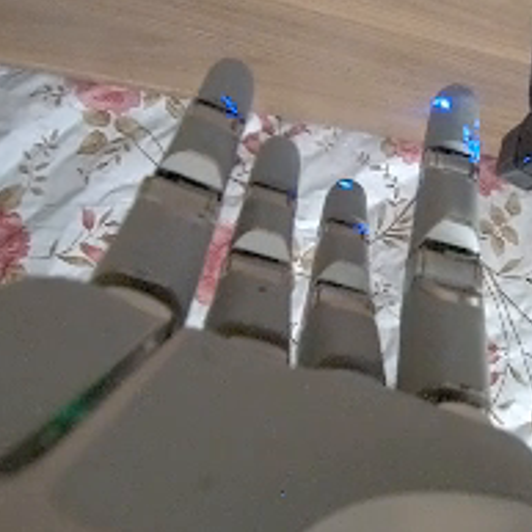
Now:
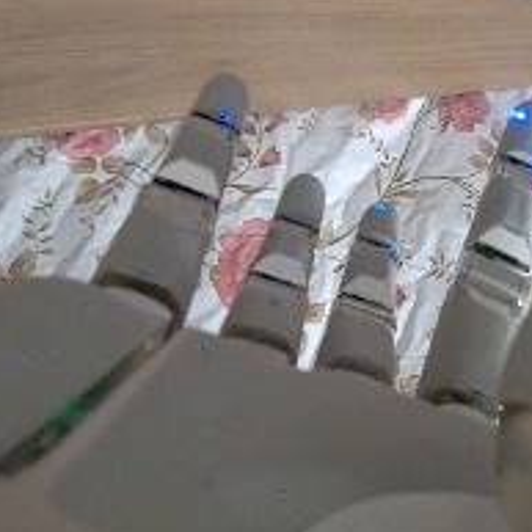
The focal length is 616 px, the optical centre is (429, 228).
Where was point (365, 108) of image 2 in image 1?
[387, 143]
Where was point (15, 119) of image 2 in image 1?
[42, 54]
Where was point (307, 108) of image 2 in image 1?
[330, 126]
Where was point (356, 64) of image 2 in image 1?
[388, 99]
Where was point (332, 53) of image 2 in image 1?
[366, 82]
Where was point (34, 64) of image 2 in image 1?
[71, 9]
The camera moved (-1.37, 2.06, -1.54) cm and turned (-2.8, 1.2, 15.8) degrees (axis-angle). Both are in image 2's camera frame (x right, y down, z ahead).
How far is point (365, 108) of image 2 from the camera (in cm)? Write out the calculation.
In image 1: (387, 143)
Lens distortion: small, but non-square pixels can throw off triangulation
Estimated depth ≈ 64.3 cm
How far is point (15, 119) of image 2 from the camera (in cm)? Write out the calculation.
In image 1: (42, 54)
Lens distortion: small, but non-square pixels can throw off triangulation
Estimated depth ≈ 51.2 cm
